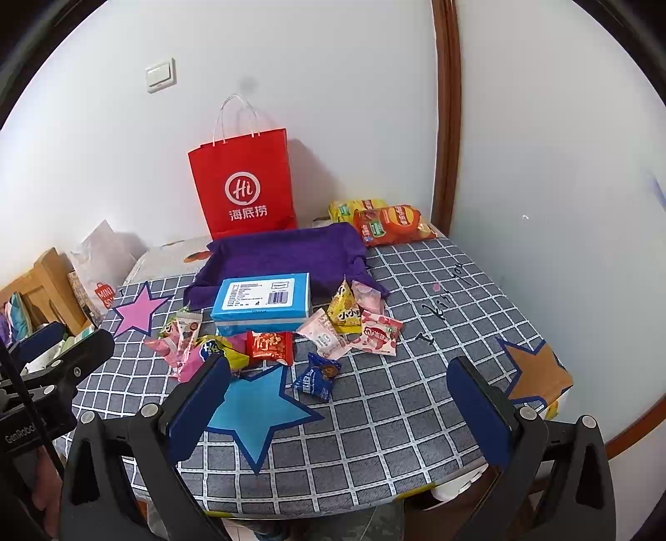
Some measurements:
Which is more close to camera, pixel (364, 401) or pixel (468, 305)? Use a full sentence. Of pixel (364, 401) and pixel (468, 305), the lower depth value goes to pixel (364, 401).
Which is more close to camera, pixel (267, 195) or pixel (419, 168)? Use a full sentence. Of pixel (267, 195) and pixel (419, 168), the lower depth value goes to pixel (267, 195).
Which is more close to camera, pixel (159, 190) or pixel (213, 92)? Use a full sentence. Of pixel (159, 190) and pixel (213, 92), the lower depth value goes to pixel (213, 92).
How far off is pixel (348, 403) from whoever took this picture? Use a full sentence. The estimated depth of pixel (348, 403) from the camera is 30.2 centimetres.
